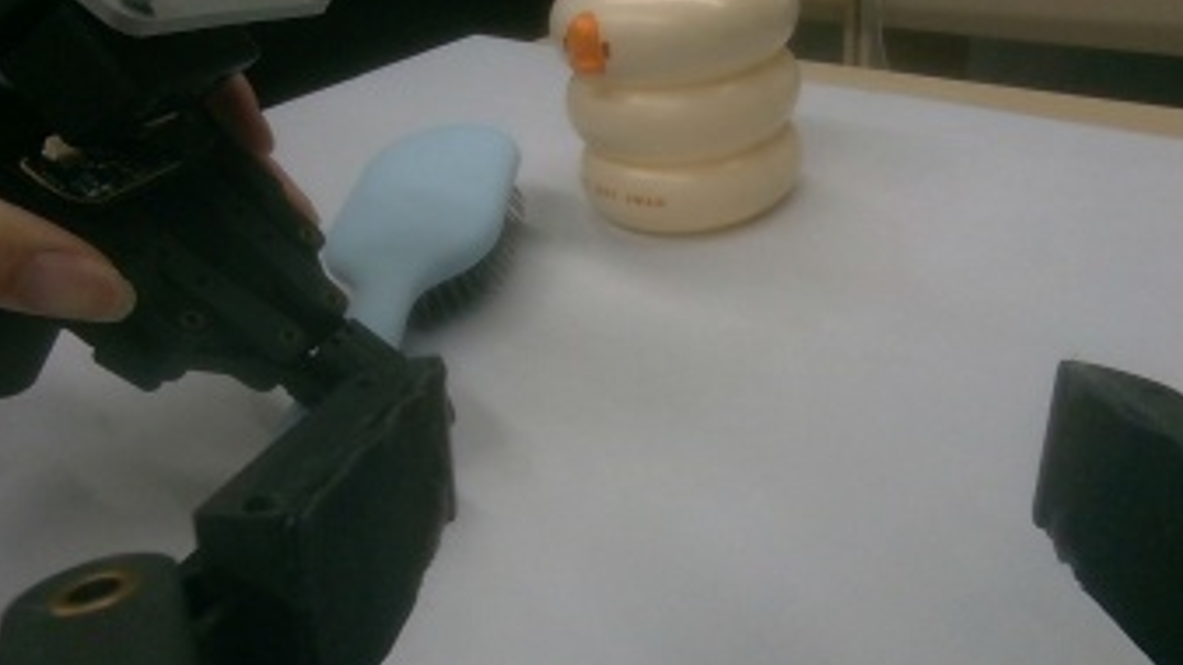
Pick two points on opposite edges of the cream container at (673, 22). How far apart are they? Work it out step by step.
True size ~ 9.9 cm
Edge pixels: (567, 105), (800, 79)
Size in pixels = sqrt((800 - 567)**2 + (105 - 79)**2) = 234 px
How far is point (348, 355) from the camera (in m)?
0.21
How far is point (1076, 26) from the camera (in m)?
1.45
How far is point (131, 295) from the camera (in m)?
0.17
